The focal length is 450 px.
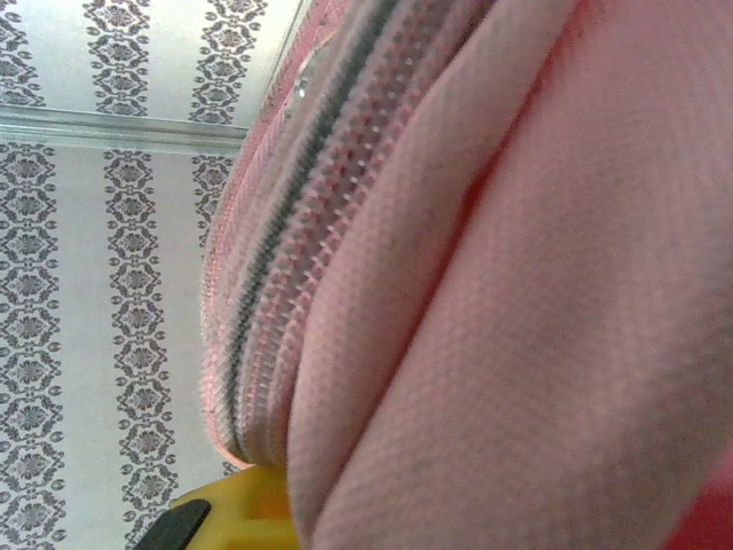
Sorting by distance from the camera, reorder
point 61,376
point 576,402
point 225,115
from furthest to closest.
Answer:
1. point 225,115
2. point 61,376
3. point 576,402

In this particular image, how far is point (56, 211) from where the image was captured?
2.160ft

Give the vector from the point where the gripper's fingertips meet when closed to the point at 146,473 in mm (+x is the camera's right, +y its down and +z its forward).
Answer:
(-306, 232, 523)

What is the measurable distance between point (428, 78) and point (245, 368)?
53mm

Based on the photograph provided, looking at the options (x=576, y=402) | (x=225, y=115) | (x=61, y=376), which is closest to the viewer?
(x=576, y=402)

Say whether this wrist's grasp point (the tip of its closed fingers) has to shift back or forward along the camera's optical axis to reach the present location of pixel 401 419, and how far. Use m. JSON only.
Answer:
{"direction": "back", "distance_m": 0.032}

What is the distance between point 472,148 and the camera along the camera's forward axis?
62 mm

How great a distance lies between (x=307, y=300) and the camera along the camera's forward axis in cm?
6.9

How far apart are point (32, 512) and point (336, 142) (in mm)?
706

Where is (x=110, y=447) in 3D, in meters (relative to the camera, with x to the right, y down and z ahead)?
(-0.349, 0.228, 0.607)

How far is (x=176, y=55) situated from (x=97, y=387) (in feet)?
1.546

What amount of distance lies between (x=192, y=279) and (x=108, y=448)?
0.877ft

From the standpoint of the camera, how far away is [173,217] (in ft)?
2.409

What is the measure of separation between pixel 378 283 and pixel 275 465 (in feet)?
0.115

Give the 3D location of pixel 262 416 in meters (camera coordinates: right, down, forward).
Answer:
(-0.017, 0.022, 0.074)

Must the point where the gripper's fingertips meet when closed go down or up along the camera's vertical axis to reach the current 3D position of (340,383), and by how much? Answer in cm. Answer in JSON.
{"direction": "up", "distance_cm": 2.0}

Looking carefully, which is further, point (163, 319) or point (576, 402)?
point (163, 319)

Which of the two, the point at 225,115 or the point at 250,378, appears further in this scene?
the point at 225,115

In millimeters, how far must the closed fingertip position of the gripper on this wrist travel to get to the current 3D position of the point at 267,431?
28

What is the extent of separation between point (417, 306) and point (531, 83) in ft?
0.115

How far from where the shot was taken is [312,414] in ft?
0.217

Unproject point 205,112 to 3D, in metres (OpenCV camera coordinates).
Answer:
(-0.267, -0.276, 0.741)

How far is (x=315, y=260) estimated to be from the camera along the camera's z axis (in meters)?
0.068

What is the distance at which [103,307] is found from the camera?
652 millimetres

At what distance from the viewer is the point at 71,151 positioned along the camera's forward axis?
690mm

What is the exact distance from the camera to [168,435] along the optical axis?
2.107 feet
